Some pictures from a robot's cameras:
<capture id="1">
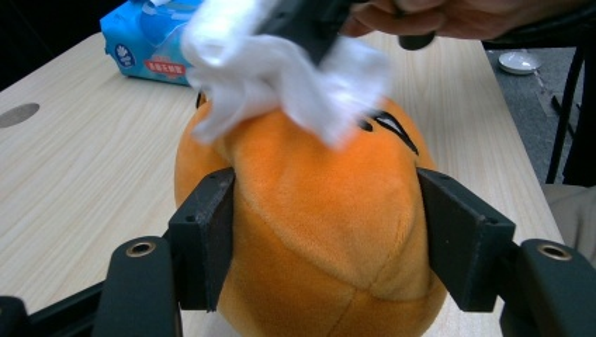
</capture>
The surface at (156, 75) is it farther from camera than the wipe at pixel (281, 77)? Yes
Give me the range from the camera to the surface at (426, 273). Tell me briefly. Looks like 3.3 inches.
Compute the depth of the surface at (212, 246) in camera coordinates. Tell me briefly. Depth: 2.8 inches.
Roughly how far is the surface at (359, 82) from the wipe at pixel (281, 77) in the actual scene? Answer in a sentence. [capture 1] That's roughly 1.1 inches.
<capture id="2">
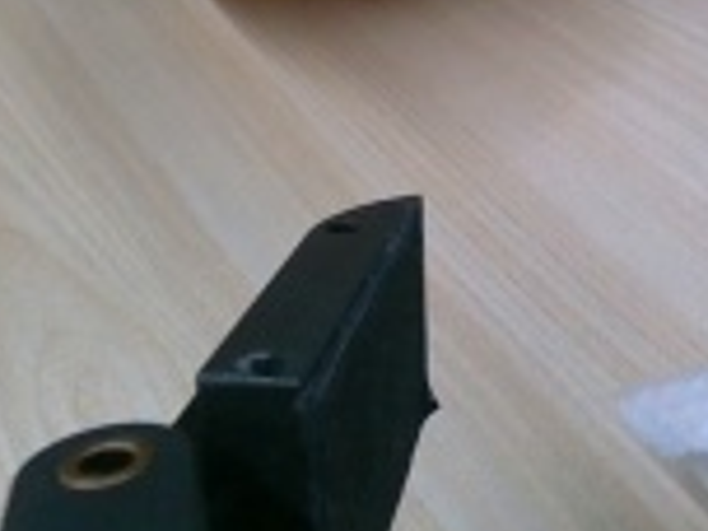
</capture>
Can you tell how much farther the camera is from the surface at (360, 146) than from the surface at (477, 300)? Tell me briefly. 1.3 inches.
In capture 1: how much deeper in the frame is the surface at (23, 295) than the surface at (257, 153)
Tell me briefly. 4.1 inches behind.
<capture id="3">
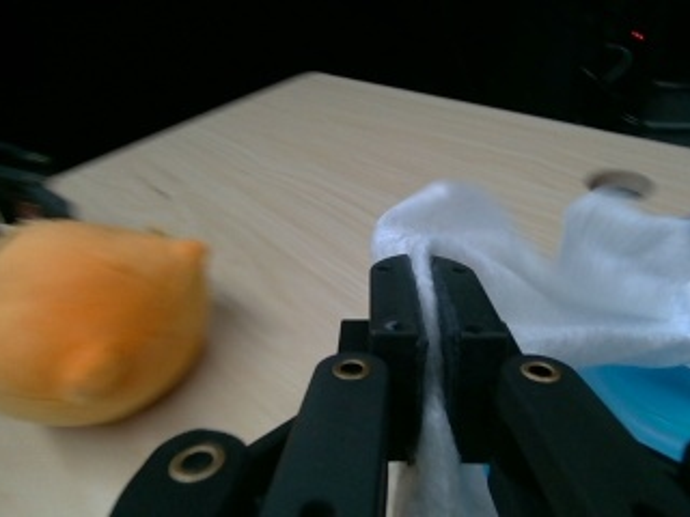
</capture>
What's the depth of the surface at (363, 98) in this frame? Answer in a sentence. Its depth is about 23.8 inches.
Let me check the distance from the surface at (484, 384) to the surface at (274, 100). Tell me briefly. About 25.6 inches.
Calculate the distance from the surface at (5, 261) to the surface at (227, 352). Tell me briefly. Estimated: 4.9 inches.
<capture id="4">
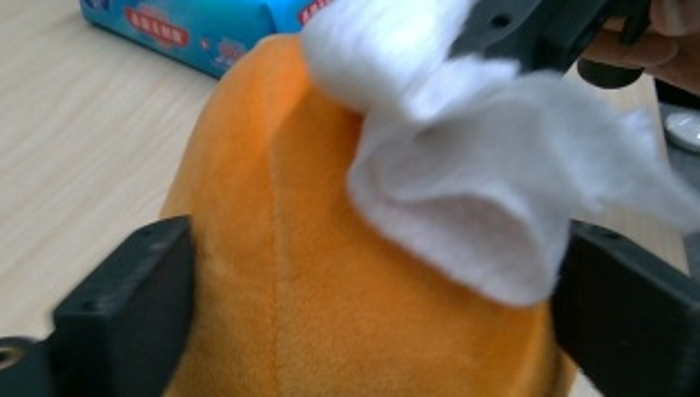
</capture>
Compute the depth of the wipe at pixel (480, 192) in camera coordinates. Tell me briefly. Depth: 2.5 inches.
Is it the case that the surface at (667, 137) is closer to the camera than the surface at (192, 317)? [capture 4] No
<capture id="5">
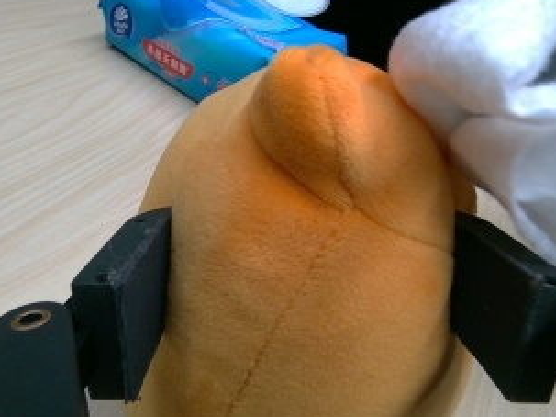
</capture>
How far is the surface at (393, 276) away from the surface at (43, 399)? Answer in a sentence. The distance is about 2.2 inches.
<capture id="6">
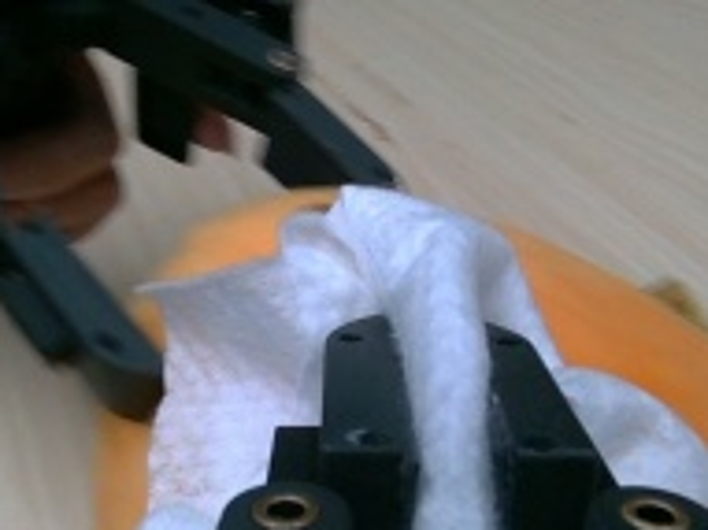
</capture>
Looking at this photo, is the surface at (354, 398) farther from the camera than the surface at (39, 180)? No
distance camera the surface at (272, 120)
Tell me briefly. Estimated at 7.2 inches.
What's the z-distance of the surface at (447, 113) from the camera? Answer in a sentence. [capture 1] I'd estimate 10.2 inches.
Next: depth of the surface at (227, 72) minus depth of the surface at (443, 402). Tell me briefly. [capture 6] by 3.8 inches
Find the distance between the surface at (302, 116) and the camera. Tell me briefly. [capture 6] 6.9 inches.
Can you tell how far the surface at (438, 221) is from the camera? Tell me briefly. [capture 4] Roughly 2.7 inches.
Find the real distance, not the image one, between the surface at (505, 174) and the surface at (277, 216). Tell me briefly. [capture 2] approx 1.9 inches
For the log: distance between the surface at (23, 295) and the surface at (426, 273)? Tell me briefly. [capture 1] Around 9.3 inches, point to point.
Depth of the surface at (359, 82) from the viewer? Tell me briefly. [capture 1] About 4.0 inches.
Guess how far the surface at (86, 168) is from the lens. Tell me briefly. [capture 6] Roughly 8.4 inches.
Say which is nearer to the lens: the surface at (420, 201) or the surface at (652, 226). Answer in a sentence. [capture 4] The nearer one is the surface at (420, 201).
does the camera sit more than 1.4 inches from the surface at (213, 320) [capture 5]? Yes
